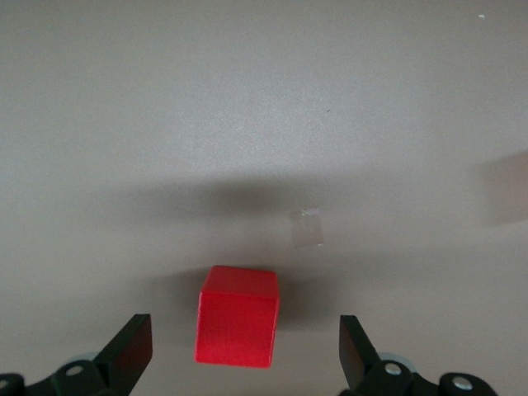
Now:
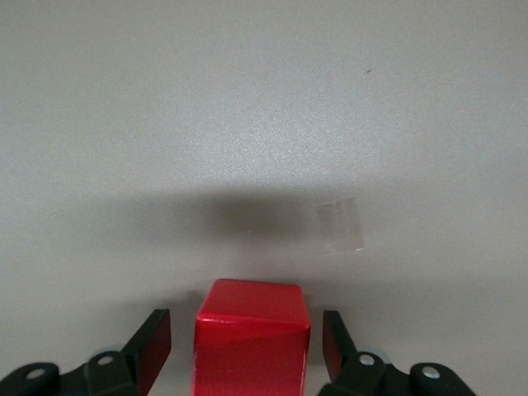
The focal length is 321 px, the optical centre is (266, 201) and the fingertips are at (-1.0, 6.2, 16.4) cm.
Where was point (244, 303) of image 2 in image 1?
[234, 284]
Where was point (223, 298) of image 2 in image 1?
[219, 280]
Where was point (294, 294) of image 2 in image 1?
[270, 278]
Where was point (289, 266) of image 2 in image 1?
[267, 257]
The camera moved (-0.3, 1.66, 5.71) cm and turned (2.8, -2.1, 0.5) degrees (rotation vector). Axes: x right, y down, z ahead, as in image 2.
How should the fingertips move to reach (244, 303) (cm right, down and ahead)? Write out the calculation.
In image 1: (234, 284)
Lens distortion: small
Corrected for the turn = (234, 284) rotated by (-2.8, 2.1, -0.5) degrees = (246, 301)
Parallax in x = 246 − 244 = 2 px, too small to triangulate
Depth by eye ≈ 15.1 cm
Right of the camera = (x − centre x) × depth / focal length = (244 − 266) × 15.1 / 321 = -1.0 cm
Down from the camera = (y − centre y) × depth / focal length = (303 − 201) × 15.1 / 321 = 4.8 cm
From the fingertips = (right, down, depth) − fingertips = (-1.0, 4.8, 15.1) − (-1.0, 6.2, 16.4) = (0.0, -1.4, -1.3) cm
Between the fingers? maybe
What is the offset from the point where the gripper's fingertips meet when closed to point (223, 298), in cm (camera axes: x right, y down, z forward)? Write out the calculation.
In image 1: (219, 280)
Lens distortion: small
Corrected for the turn = (219, 280) rotated by (-2.8, 2.1, -0.5) degrees = (231, 297)
Parallax in x = 231 − 223 = 8 px, too small to triangulate
Depth by eye ≈ 15.5 cm
Right of the camera = (x − centre x) × depth / focal length = (223 − 266) × 15.5 / 321 = -2.1 cm
Down from the camera = (y − centre y) × depth / focal length = (298 − 201) × 15.5 / 321 = 4.7 cm
From the fingertips = (right, down, depth) − fingertips = (-2.1, 4.7, 15.5) − (-1.0, 6.2, 16.4) = (-1.1, -1.5, -0.9) cm
Between the fingers? maybe
